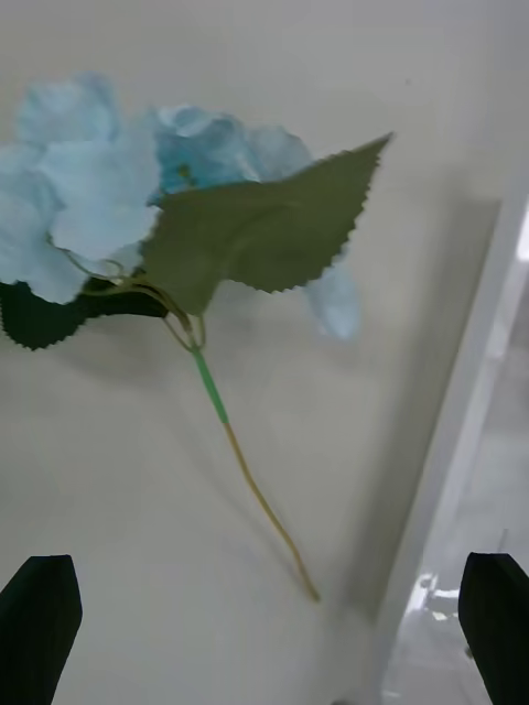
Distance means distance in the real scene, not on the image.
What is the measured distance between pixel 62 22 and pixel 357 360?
0.256 meters

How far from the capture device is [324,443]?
27.9 cm

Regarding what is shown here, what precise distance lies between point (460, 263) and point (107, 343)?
0.731 feet

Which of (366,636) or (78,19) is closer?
(78,19)

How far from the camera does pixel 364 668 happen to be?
0.302 meters

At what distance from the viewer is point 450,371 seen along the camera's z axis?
278 mm

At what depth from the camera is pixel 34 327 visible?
0.195 meters

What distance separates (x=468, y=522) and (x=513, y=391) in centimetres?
9.3

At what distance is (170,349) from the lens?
26.4 centimetres

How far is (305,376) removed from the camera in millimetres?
272

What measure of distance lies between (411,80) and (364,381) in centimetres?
18.2

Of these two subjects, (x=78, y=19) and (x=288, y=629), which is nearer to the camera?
(x=78, y=19)

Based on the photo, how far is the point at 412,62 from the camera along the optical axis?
25.1cm

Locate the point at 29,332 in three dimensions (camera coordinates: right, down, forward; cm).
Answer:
(-10.4, -1.0, 19.5)

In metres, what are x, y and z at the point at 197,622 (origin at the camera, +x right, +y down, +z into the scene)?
(-0.041, 0.182, 0.289)

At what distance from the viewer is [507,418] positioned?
0.927 feet

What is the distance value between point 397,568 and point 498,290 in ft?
0.615

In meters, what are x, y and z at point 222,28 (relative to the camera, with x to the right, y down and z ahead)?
(-0.021, -0.184, 0.242)

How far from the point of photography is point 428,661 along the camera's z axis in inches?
11.95

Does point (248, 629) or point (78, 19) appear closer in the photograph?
point (78, 19)

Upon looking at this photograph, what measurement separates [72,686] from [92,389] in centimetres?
20.7
